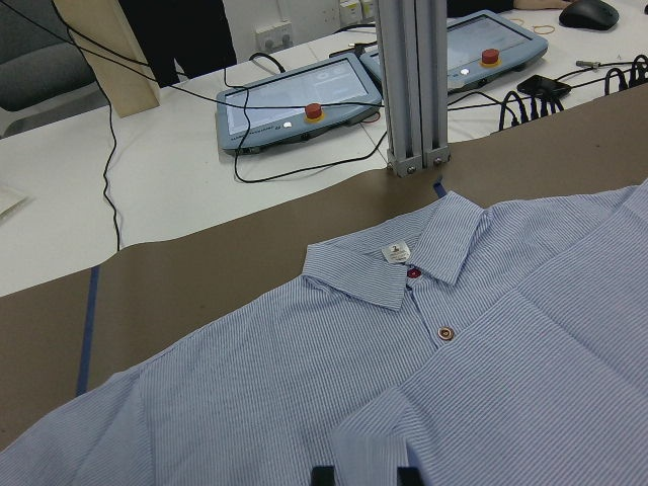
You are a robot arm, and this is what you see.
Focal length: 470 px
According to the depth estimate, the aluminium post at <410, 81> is 18.4 inches from the camera.
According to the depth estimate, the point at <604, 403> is 12.9 inches from the camera.
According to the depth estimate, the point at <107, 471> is 14.4 inches from the camera.
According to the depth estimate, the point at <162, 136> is 37.4 inches from the camera.
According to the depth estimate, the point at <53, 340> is 18.7 inches from the camera.
